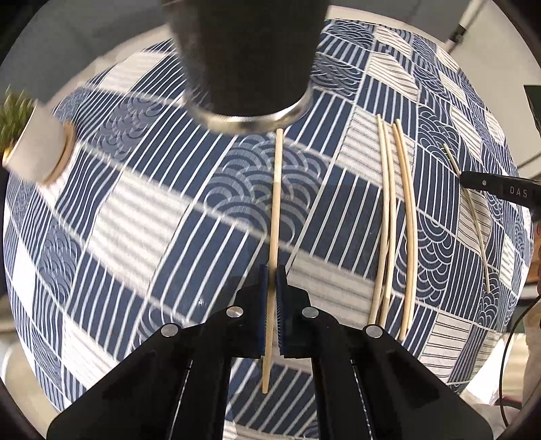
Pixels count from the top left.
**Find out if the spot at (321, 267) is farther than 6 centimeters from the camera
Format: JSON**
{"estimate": true}

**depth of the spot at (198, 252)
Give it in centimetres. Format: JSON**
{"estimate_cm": 12.7}

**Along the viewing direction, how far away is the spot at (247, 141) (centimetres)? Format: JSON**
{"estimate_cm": 14.7}

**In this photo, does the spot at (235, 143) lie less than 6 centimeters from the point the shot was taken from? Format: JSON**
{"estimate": false}

